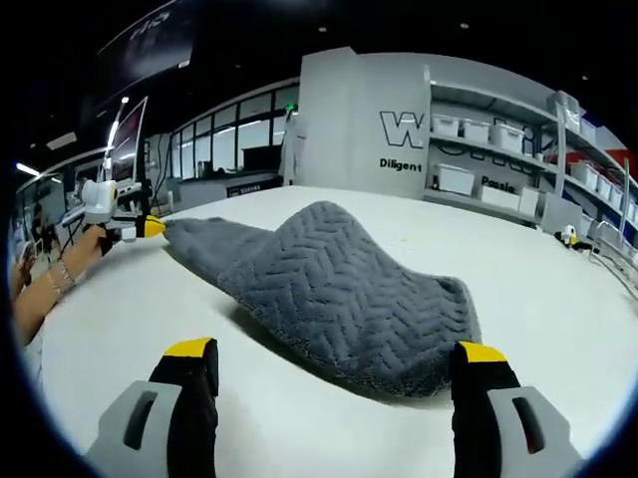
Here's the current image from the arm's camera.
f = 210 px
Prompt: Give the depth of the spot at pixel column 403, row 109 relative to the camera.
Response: 2.05 metres.

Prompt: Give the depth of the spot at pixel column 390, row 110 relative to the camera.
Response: 2.12 metres.

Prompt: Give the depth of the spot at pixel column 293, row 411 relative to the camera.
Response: 0.10 metres.

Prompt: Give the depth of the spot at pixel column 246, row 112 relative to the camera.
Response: 3.52 metres.

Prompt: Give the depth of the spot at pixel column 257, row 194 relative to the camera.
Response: 0.86 metres.

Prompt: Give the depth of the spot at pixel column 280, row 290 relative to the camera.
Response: 0.14 metres.

